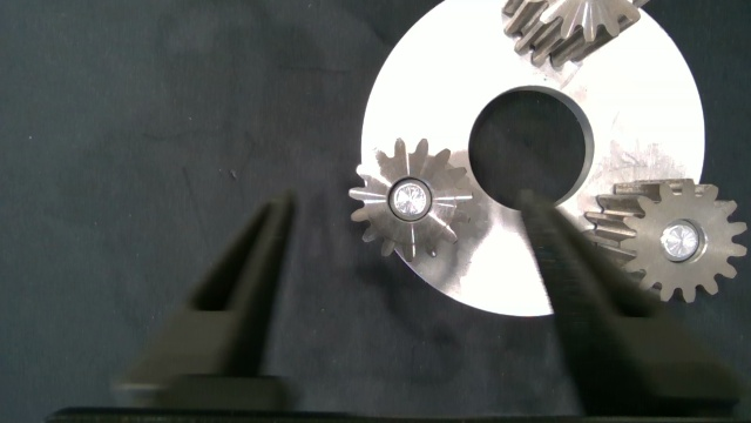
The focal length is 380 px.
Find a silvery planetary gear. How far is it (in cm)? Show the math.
Location: (665, 233)
Edges: (666, 180), (666, 300)
Apparent size = 300 − 180 = 120 px
True size ≈ 4.2 cm
Depth = focal length × true size / apparent size = 380 × 4.2 / 120 = 13.3 cm
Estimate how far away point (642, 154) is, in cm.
15.8
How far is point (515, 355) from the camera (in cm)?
17.0
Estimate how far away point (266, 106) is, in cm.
16.6
